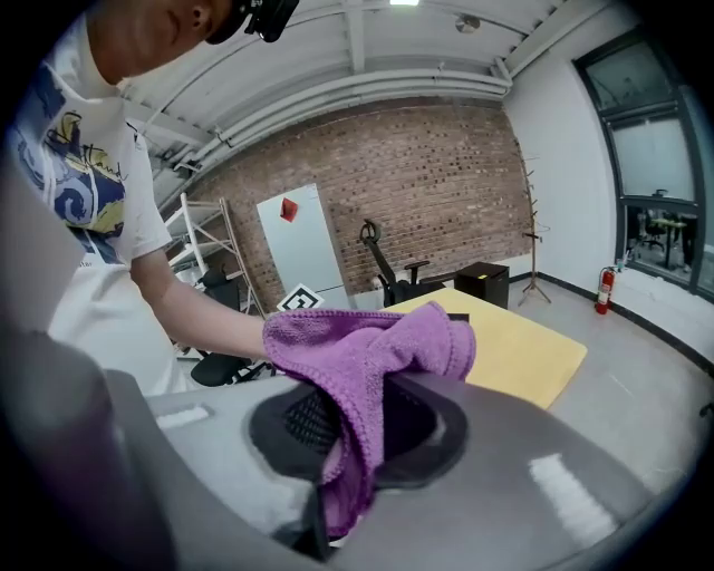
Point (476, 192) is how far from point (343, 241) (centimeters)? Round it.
The segment joining point (343, 241) and point (476, 192) has a length of 165 cm.
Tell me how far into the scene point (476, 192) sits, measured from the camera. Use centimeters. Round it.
Relative to the camera, point (476, 192) sits at a depth of 158 cm.
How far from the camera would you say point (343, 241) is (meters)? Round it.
Seen from the camera, point (343, 241) lies at a depth of 1.82 m.
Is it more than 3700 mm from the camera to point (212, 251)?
nope
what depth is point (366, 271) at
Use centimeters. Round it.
From the lens, point (366, 271) is about 192 cm away.
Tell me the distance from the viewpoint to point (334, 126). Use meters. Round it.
Point (334, 126) lies at roughly 1.42 m from the camera.
